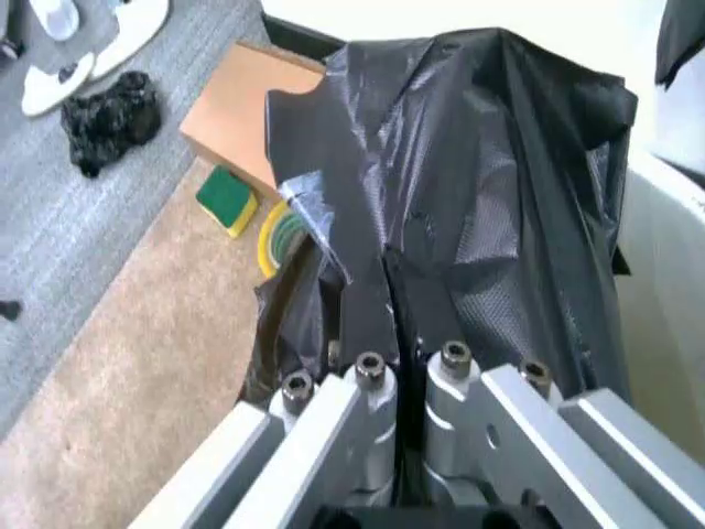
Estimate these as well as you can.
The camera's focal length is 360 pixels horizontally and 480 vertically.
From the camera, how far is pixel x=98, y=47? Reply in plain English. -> It's about 101.1 centimeters away.
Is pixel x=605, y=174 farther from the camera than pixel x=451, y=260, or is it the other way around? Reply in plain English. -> Farther: pixel x=605, y=174
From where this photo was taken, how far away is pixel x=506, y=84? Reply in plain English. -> Estimated at 14.5 centimeters.
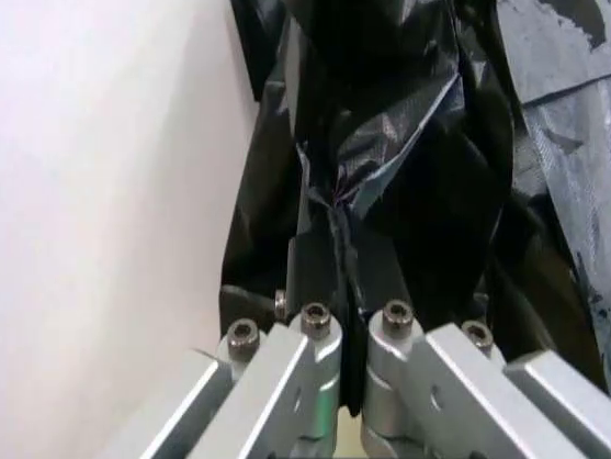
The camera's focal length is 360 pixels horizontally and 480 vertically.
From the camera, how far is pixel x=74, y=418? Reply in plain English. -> It's about 41.0 centimeters away.
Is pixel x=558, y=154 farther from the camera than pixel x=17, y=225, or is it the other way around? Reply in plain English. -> Farther: pixel x=17, y=225
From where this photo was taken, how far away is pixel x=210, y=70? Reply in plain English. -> Estimated at 29.7 centimeters.
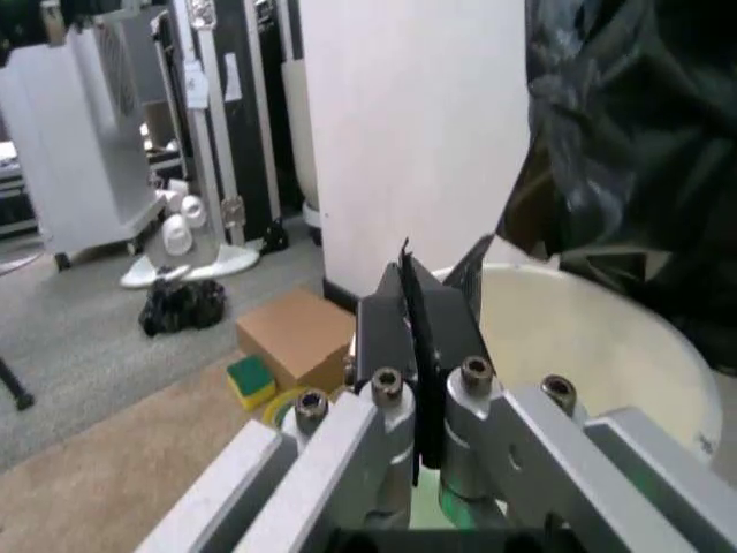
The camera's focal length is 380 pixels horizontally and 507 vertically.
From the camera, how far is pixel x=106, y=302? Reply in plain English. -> It's about 119.6 centimeters away.
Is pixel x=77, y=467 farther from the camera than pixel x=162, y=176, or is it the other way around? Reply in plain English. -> Farther: pixel x=162, y=176
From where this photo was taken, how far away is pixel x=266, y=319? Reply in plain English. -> Estimated at 87.3 centimeters.
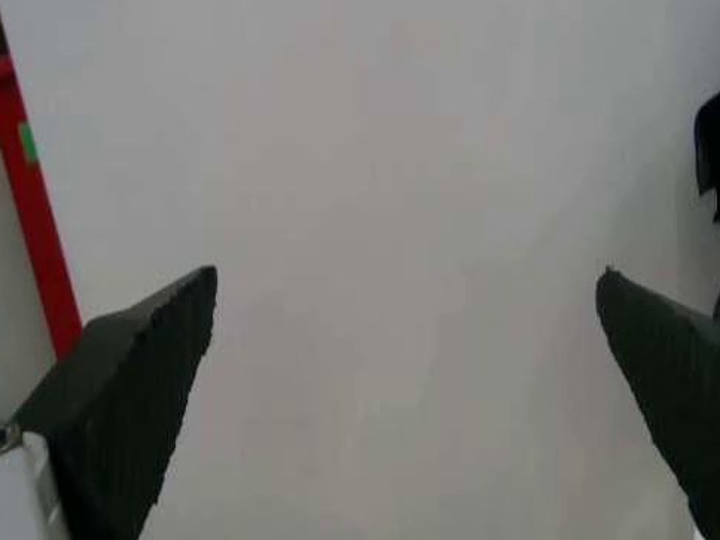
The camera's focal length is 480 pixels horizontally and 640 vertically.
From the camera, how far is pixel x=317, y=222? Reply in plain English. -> It's about 50.6 centimeters away.
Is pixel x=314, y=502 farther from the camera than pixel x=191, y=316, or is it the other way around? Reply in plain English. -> Farther: pixel x=314, y=502
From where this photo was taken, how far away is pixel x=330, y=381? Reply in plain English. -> Estimated at 55.2 centimeters.
